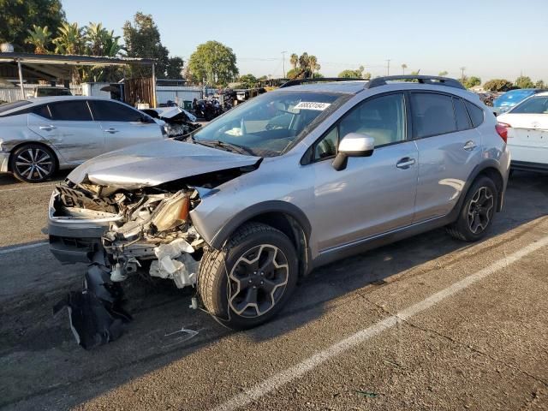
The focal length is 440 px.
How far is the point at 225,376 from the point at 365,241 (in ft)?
5.76

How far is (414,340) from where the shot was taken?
123 inches

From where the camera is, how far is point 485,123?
5.00m

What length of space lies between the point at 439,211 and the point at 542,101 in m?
4.80

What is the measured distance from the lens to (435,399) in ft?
8.34

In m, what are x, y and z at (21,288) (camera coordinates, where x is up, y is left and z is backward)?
(-0.72, 2.19, -3.86)

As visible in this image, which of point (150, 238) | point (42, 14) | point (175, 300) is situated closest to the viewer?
point (150, 238)

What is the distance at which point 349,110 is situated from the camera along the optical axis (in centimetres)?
371

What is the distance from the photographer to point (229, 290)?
303 centimetres

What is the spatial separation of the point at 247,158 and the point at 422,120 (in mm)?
1989

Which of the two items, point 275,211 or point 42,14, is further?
point 42,14

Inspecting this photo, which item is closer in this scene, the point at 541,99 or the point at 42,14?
the point at 541,99

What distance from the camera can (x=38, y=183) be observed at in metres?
8.09

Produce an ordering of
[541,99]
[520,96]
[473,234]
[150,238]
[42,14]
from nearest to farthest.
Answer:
[150,238], [473,234], [541,99], [520,96], [42,14]

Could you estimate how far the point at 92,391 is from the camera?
258 centimetres

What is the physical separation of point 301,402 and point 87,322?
5.13 ft

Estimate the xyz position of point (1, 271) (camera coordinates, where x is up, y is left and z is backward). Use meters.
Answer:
(-0.63, 2.58, -4.20)

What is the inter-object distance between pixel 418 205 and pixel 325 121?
1356 mm

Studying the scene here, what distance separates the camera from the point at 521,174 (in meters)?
9.40

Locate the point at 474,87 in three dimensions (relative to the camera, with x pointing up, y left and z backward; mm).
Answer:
(13703, -23369, -51781)

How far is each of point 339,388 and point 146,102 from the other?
72.4ft

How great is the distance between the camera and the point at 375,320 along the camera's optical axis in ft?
11.1

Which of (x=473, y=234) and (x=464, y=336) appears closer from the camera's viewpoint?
(x=464, y=336)
